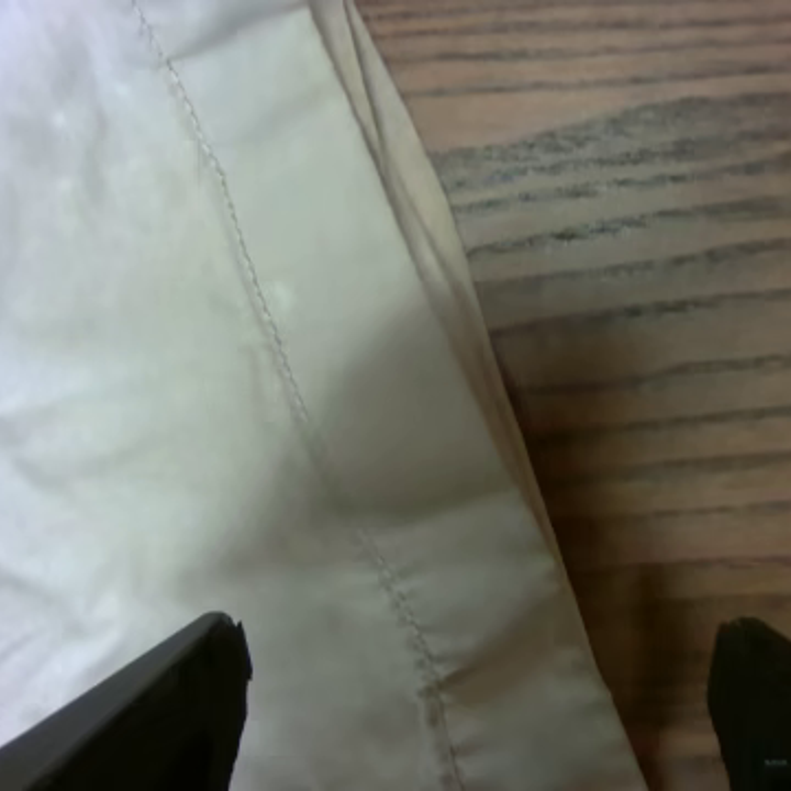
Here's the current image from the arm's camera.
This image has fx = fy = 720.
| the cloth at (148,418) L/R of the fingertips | left |
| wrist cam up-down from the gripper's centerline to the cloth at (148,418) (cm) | up by 0.8 |
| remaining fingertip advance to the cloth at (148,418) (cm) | 5.3 |
